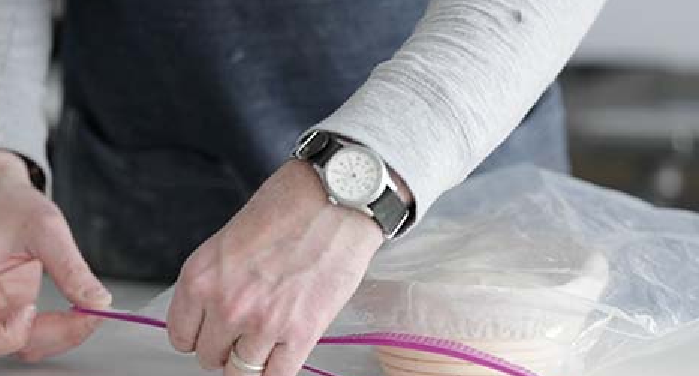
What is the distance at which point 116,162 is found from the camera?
1.25 metres

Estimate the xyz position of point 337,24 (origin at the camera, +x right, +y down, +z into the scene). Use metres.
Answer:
(-0.01, -0.12, 1.15)

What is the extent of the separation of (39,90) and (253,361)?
0.37 metres

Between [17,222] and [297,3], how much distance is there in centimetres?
30

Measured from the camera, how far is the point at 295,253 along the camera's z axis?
0.78m

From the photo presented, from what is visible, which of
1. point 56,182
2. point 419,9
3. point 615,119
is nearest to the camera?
point 419,9

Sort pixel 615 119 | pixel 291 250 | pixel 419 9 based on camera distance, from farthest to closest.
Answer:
1. pixel 615 119
2. pixel 419 9
3. pixel 291 250

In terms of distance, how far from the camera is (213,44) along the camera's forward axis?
1155 mm

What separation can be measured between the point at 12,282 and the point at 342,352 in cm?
21

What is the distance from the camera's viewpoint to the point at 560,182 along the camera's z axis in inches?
39.7

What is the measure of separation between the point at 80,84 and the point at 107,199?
0.10m

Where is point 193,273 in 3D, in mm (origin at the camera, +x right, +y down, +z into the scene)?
(-80, 44, 787)

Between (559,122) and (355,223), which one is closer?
(355,223)

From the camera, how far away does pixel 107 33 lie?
1.21 metres

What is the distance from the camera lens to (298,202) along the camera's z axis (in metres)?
0.80

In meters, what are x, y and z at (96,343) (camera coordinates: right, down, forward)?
(-0.16, 0.10, 0.97)

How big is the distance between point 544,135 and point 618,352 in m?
0.42

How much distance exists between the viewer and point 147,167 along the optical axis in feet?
4.06

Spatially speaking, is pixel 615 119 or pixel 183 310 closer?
pixel 183 310

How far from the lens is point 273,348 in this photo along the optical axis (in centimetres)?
79

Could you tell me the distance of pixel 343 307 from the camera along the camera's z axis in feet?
2.76

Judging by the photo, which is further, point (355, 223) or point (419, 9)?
point (419, 9)
